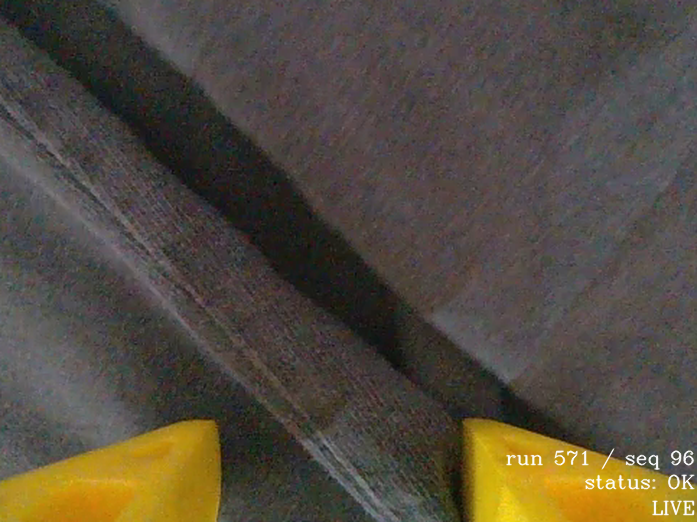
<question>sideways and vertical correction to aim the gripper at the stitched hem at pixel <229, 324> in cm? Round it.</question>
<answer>Translate 2 cm to the left and 2 cm up.</answer>
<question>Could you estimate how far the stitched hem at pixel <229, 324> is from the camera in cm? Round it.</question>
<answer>Roughly 9 cm from the viewpoint.</answer>
